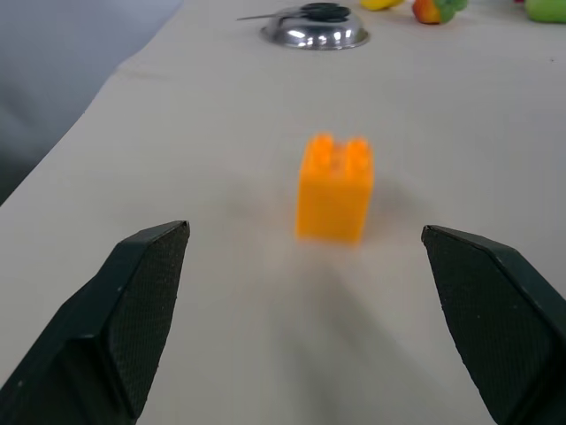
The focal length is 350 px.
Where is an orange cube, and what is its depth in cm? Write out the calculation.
Pixel: (335, 189)
Opposite edges: (328, 241), (340, 143)
Apparent size = √((340 - 328)² + (241 - 143)²) = 99 px
True size ≈ 4.9 cm
Distance = focal length × true size / apparent size = 350 × 4.9 / 99 = 17.3 cm
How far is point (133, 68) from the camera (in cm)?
36.3
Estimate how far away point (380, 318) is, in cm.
14.0
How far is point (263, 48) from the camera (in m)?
0.415
